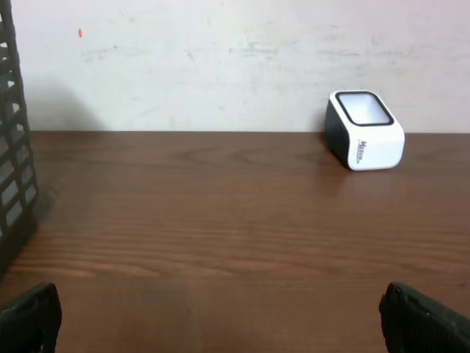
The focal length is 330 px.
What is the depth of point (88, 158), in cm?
52.4
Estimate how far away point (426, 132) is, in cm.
63.0
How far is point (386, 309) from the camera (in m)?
0.089
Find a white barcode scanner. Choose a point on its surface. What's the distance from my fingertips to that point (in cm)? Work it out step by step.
Where the fingertips would meet: at (214, 302), depth: about 9.5 cm
White barcode scanner: at (364, 132), depth: about 47.4 cm
Ahead = object depth - fingertip depth = 47.4 - 9.5 = 37.9 cm
Right of the fingertips: about 21.0 cm
Down from the fingertips: about -10.9 cm
Distance = sqrt(ahead^2 + right^2 + down^2) = sqrt(37.9^2 + 21.0^2 + (-10.9)^2) = 44.7 cm
